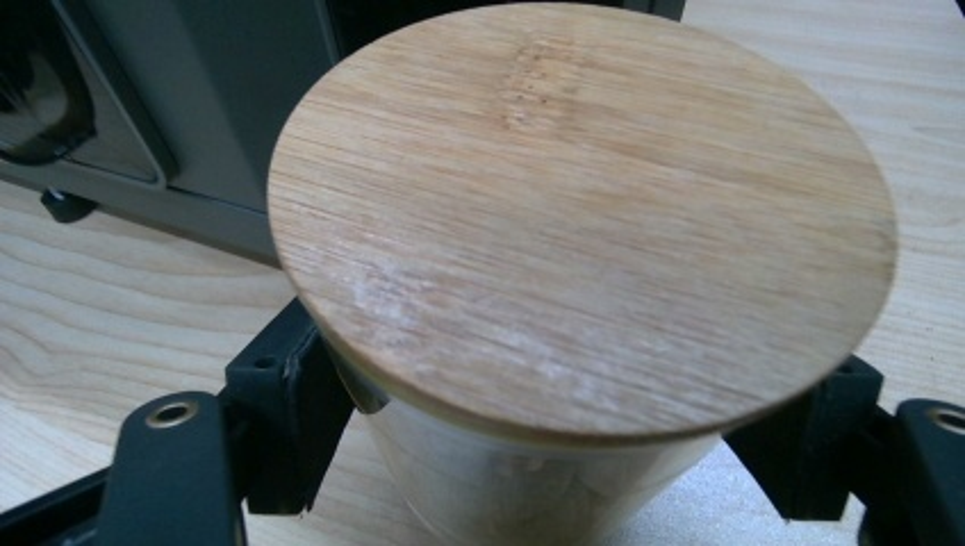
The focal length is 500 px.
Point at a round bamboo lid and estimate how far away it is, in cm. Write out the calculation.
Location: (581, 205)
Endpoints: (271, 224), (893, 224)
Span in the image = 893 − 271 = 622 px
Physical span ≈ 7.4 cm
Distance from the camera = focal length × physical span ÷ span in the image = 500 × 7.4 ÷ 622 = 5.9 cm
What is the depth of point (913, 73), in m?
0.258
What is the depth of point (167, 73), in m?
0.117
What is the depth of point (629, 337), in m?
0.050
